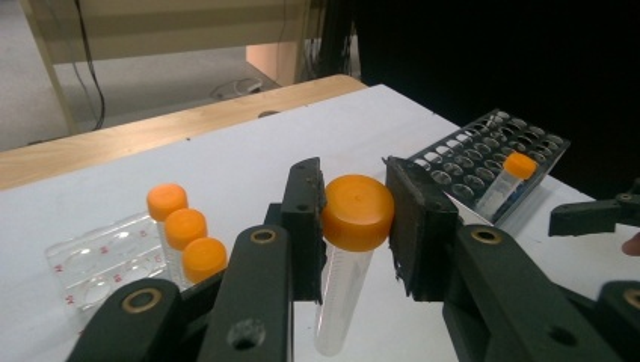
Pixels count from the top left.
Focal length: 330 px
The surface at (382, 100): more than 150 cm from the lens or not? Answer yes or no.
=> no
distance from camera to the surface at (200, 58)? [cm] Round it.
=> approx. 228 cm
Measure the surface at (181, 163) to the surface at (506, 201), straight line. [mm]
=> approx. 347 mm
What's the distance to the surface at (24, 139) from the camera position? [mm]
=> approx. 1392 mm
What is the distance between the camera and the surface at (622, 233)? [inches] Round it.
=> approx. 16 in
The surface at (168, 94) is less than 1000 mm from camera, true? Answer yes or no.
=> no
